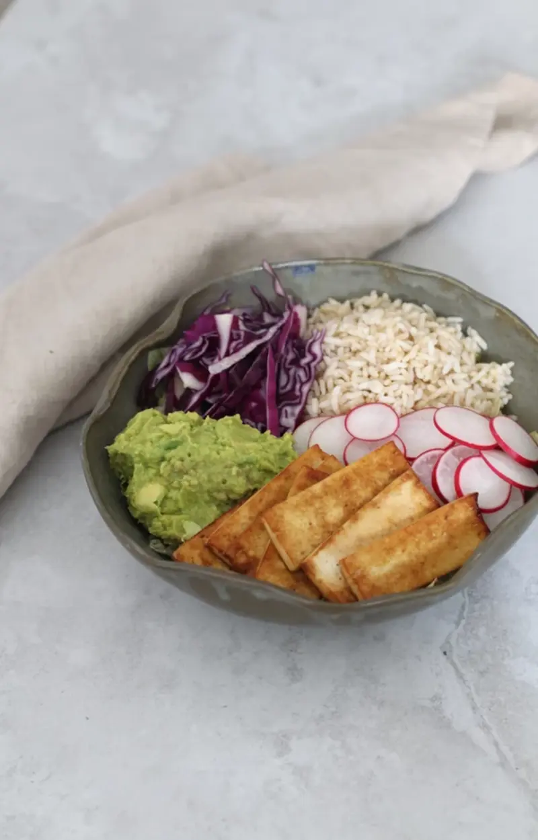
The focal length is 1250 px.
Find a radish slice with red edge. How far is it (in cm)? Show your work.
Location: (465, 427)
Endpoints: (436, 412), (496, 443)
Size in pixels = √((496 - 436)² + (443 - 412)²) = 68 px
Physical size ≈ 3.2 cm
Depth = focal length · physical size / size in pixels = 1250 · 3.2 / 68 = 58.8 cm
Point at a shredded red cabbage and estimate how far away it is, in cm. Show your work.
Location: (241, 365)
Endpoints: (138, 395), (322, 339)
Size in pixels = √((322 - 138)² + (395 - 339)²) = 192 px
Physical size ≈ 9.7 cm
Depth = focal length · physical size / size in pixels = 1250 · 9.7 / 192 = 63.2 cm
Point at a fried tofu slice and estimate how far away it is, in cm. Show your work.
Location: (417, 551)
Endpoints: (349, 584), (481, 519)
Size in pixels = √((481 - 349)² + (584 - 519)²) = 147 px
Physical size ≈ 6.2 cm
Depth = focal length · physical size / size in pixels = 1250 · 6.2 / 147 = 52.7 cm
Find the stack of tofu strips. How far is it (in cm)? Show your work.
Location: (343, 530)
Endpoints: (177, 550), (484, 525)
Size in pixels = √((484 - 177)² + (550 - 525)²) = 308 px
Physical size ≈ 13.1 cm
Depth = focal length · physical size / size in pixels = 1250 · 13.1 / 308 = 53.2 cm
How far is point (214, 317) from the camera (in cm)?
63.8
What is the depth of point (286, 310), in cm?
65.0
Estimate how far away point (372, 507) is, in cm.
53.6
